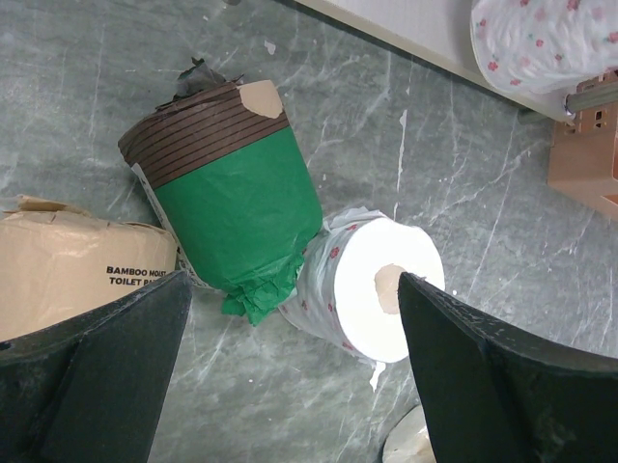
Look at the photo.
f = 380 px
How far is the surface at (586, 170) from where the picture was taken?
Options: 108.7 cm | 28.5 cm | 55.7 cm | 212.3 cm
55.7 cm
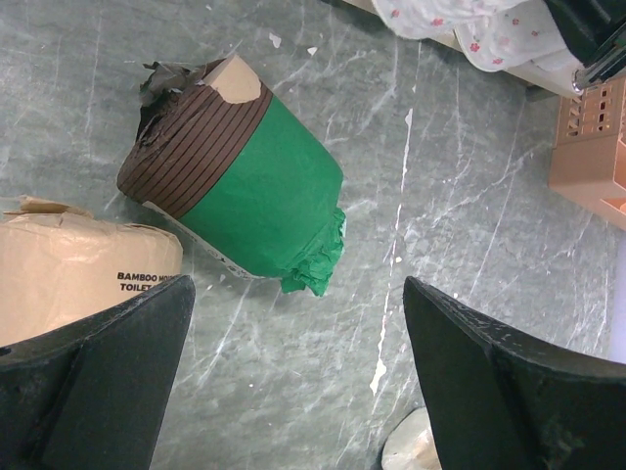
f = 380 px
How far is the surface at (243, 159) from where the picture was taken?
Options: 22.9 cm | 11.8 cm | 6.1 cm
22.9 cm
